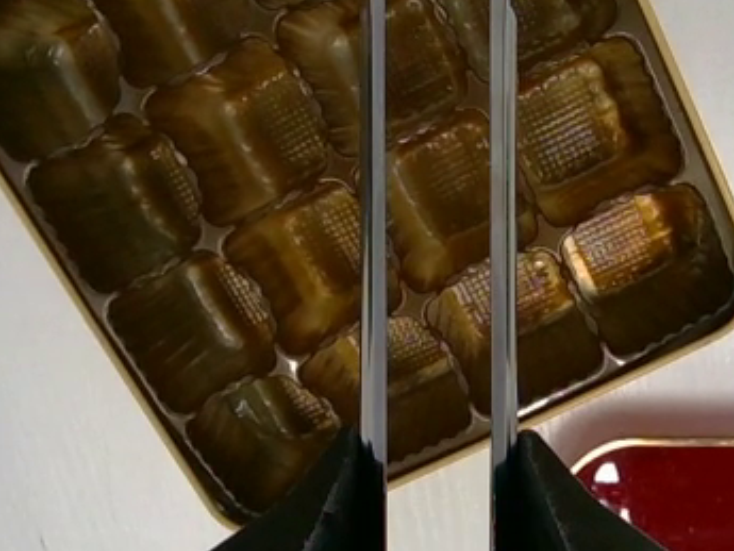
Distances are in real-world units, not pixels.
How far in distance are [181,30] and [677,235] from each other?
163mm

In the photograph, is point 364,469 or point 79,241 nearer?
point 364,469

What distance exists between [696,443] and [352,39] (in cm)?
17.5

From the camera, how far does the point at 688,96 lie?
0.697 feet

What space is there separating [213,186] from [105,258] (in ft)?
0.13

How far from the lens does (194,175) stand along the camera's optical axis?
0.842 ft

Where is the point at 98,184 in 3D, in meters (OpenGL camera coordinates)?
(-0.079, 0.026, -0.260)

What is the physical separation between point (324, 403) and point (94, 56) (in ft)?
0.40

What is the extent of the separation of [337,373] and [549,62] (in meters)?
0.12

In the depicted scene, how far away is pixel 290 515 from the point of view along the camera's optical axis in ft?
0.34

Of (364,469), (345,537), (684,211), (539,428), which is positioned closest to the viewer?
(345,537)

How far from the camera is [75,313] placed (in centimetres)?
31.8

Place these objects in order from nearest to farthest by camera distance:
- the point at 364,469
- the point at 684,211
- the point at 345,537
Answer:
the point at 345,537, the point at 364,469, the point at 684,211

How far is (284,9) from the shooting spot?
25.4 centimetres

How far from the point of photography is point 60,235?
10.01 inches

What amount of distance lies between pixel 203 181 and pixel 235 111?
0.02m

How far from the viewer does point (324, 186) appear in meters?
0.27

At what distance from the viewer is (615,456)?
0.961 feet

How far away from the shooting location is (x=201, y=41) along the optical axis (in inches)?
9.98

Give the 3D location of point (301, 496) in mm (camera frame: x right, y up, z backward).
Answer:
(-9, -29, -110)

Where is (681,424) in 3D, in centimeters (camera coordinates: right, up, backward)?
(11.4, -5.4, -28.9)

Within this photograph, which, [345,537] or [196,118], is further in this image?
[196,118]

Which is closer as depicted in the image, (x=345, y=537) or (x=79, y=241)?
(x=345, y=537)
